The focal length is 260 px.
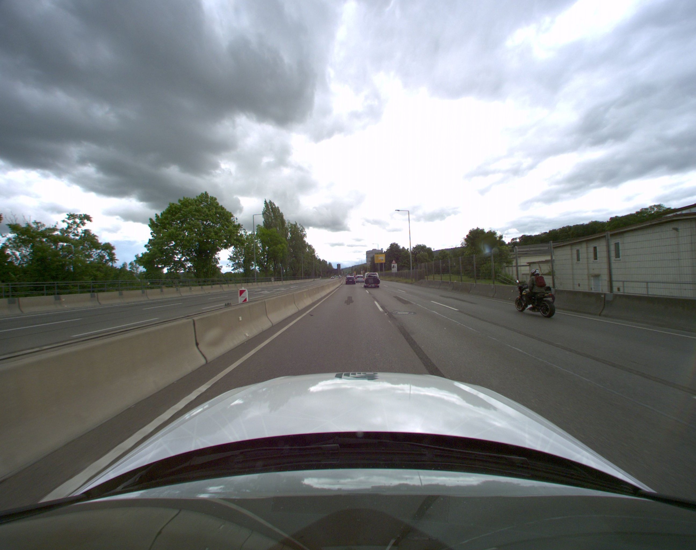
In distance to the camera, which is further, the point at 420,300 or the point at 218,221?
the point at 218,221

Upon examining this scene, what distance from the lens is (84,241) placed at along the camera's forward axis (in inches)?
783

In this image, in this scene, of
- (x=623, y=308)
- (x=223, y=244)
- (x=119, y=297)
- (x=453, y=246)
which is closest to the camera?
(x=623, y=308)

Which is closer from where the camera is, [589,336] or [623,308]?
[589,336]

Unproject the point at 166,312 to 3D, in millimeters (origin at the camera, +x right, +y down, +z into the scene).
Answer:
(-8774, 1806, 12240)

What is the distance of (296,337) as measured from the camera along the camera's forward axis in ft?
21.7

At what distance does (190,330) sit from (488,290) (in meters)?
17.2

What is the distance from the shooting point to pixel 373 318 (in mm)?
9283

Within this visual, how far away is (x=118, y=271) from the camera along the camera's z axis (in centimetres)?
2208

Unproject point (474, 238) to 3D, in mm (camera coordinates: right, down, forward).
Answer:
(16821, -4731, 36018)

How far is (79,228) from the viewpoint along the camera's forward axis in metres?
19.1

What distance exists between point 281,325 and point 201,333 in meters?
3.54

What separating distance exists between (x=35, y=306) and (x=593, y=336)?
22.1 m

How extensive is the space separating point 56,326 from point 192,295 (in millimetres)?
15125

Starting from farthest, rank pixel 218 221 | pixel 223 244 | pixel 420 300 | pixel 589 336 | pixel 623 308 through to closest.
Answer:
pixel 223 244, pixel 218 221, pixel 420 300, pixel 623 308, pixel 589 336

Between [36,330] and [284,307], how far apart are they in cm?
761

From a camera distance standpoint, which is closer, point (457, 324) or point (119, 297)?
point (457, 324)

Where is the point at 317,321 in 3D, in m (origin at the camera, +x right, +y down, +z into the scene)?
(-1.20, 1.61, 8.91)

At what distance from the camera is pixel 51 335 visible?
7.38 meters

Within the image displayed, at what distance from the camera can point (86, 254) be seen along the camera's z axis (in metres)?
19.0

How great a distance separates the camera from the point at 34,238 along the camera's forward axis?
57.1 ft

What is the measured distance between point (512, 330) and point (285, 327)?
639cm

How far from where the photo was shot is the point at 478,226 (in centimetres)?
3547
